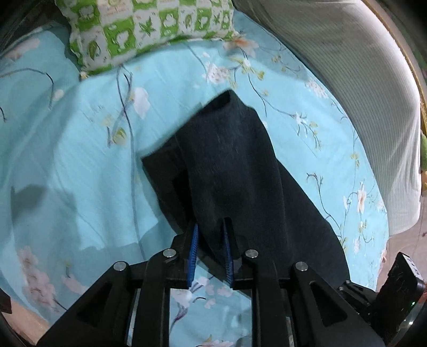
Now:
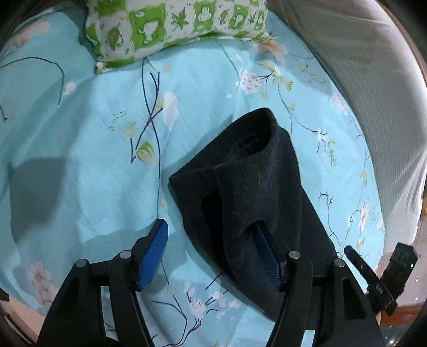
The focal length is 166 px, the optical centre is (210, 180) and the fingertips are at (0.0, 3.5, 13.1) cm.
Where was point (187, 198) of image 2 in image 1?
[159, 176]
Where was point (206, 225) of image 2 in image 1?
[178, 199]
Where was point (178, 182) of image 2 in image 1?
[149, 160]
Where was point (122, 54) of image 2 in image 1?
[101, 63]
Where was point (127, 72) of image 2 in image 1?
[105, 76]
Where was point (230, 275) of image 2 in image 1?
[211, 255]
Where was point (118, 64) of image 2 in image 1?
[99, 72]
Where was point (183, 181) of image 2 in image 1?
[154, 160]
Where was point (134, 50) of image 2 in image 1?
[111, 58]
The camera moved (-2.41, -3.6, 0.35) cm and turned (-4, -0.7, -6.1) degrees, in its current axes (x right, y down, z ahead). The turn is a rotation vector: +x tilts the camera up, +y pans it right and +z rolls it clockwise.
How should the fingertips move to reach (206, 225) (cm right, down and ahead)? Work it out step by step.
In image 1: (178, 199)
Lens distortion: small
Without the rotation = (178, 199) rotated by (4, 0.7, 6.1) degrees = (179, 184)
Shift in y = 184 - 225 = -41 px
Pixels from centre = 184 - 180 = 4 px
Depth = (focal length * move down - pixels from centre * move ahead) / shift = (166 * (-3.6) - 4 * 0.35) / (-41) = (-597.6 - 1.4) / (-41) = -599 / (-41) = 14.6 cm
Right of the camera ~ -0.3 cm
Down from the camera ~ 4.2 cm
From the fingertips = (right, down, depth) - fingertips = (-0.3, 4.2, 14.6) - (0.0, 3.5, 13.1) = (-0.3, 0.7, 1.5) cm
Would the fingertips close on that exact spot? maybe
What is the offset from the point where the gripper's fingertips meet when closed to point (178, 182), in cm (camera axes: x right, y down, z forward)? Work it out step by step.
In image 1: (149, 160)
Lens distortion: small
Without the rotation = (149, 160) rotated by (4, 0.7, 6.1) degrees = (154, 142)
Shift in y = 142 - 182 = -40 px
Pixels from centre = 142 - 180 = -38 px
Depth = (focal length * move down - pixels from centre * move ahead) / shift = (166 * (-3.6) - (-38) * 0.35) / (-40) = (-597.6 - (-13.3)) / (-40) = -584.3 / (-40) = 14.6 cm
Right of the camera = (x - centre x) * depth / focal length = (178 - 210) * 14.6 / 166 = -2.8 cm
Down from the camera = (y - centre y) * depth / focal length = (182 - 180) * 14.6 / 166 = 0.2 cm
From the fingertips = (right, down, depth) - fingertips = (-2.8, 0.2, 14.6) - (0.0, 3.5, 13.1) = (-2.8, -3.3, 1.5) cm
Would the fingertips close on that exact spot? no
